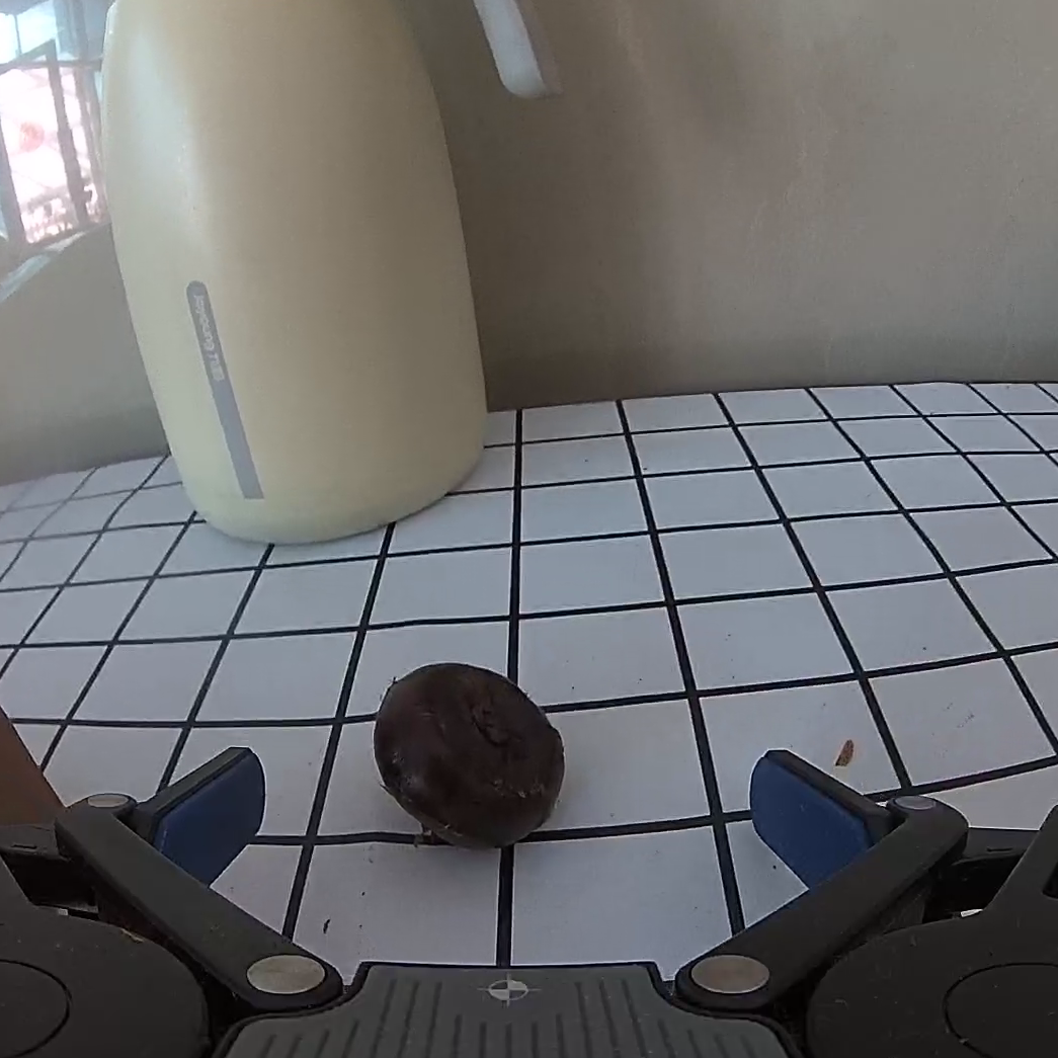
Cutting a taut straight cable from the camera to each object, which object, the tall cream thermos jug or the dark brown round fruit @ (x=470, y=756), gets the shorter cable?
the dark brown round fruit
If the dark brown round fruit @ (x=470, y=756) slides left in the image, does the sideways gap between it and the tall cream thermos jug get smaller?
yes
The arm nudges the tall cream thermos jug directly toward the dark brown round fruit @ (x=470, y=756). In which image direction does the tall cream thermos jug move, left or right?
right
